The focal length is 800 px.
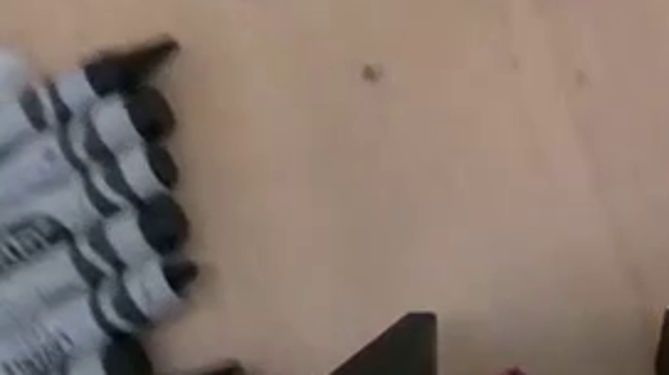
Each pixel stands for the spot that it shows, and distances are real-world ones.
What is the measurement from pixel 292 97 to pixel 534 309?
4.9cm

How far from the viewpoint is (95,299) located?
0.407 ft

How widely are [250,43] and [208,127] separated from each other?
0.049ft

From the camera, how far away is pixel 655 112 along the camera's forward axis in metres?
0.110

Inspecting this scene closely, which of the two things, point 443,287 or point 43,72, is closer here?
point 443,287

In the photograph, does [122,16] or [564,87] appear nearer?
[564,87]

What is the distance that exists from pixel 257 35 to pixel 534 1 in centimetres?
4.4

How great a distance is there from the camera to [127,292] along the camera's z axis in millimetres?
123

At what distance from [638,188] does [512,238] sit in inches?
0.76

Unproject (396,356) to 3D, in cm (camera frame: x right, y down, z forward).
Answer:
(0.7, 1.9, 8.8)

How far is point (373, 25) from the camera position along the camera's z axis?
0.413 feet

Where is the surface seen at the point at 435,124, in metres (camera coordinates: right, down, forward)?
(0.015, -0.009, 0.120)

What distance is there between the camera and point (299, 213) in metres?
0.123

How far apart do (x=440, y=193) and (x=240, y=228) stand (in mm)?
31

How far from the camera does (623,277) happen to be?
107 millimetres

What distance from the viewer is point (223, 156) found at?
0.129m

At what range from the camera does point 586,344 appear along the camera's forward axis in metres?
0.107

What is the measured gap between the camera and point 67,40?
0.142 metres

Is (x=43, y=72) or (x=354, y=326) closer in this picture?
(x=354, y=326)

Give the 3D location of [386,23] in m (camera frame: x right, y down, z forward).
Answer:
(0.008, -0.025, 0.125)
